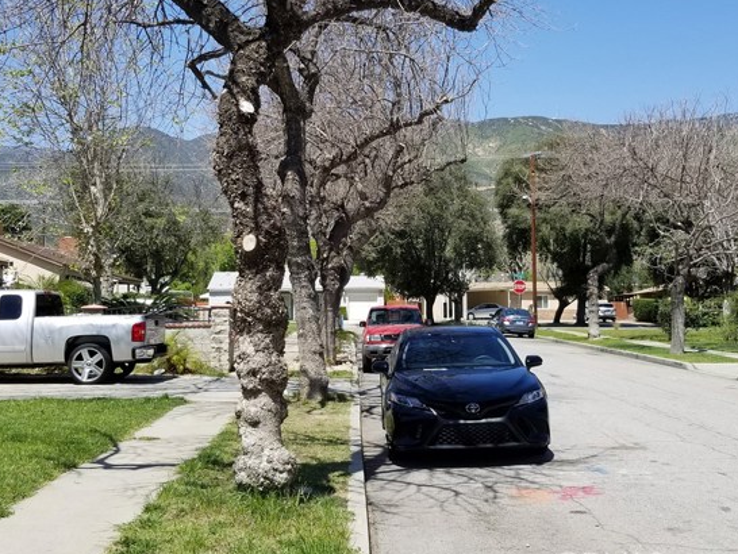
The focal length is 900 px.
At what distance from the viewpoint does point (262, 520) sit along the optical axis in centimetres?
690

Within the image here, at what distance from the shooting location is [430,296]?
5190 centimetres

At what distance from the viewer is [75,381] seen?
18.1 metres

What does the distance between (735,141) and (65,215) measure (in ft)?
81.9

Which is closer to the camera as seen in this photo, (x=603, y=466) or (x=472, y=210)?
(x=603, y=466)

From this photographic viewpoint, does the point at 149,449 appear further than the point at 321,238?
No

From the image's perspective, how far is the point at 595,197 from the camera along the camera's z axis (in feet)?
119

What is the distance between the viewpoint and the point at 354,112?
64.3 feet

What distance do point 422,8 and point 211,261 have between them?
232ft

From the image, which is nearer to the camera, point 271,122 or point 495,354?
point 495,354

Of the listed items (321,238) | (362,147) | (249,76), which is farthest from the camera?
(321,238)

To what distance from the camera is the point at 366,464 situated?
1037 cm

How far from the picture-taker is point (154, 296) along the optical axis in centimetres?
2799

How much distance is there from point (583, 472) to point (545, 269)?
195ft

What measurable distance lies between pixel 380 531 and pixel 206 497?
1.52 m

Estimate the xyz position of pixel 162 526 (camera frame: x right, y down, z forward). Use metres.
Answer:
(-1.55, 1.88, 6.84)

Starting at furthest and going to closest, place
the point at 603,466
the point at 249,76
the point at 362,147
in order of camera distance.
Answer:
the point at 362,147 → the point at 603,466 → the point at 249,76

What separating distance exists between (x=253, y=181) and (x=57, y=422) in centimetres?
592

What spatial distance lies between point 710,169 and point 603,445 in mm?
19453

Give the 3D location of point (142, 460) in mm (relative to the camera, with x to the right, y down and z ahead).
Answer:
(-2442, 1975, 9786)

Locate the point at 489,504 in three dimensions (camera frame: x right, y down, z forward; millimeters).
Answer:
(1096, 2063, 8152)

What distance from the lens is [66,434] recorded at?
10945 millimetres

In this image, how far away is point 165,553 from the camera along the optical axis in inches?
242
